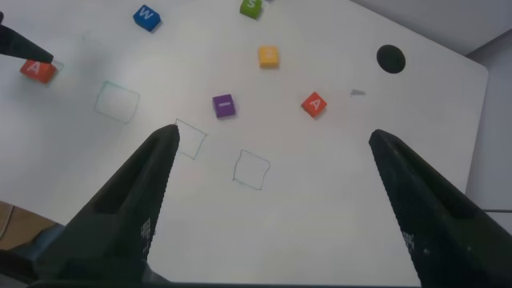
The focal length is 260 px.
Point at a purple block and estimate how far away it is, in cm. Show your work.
Location: (222, 101)
Endpoints: (221, 95), (226, 116)
Apparent span = √((226 - 221)² + (116 - 95)²) = 22 px
Real span ≈ 3.4 cm
Depth = focal length × real span / apparent span = 260 × 3.4 / 22 = 40.2 cm
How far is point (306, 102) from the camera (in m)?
0.42
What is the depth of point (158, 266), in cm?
35.8
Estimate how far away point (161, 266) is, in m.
0.36
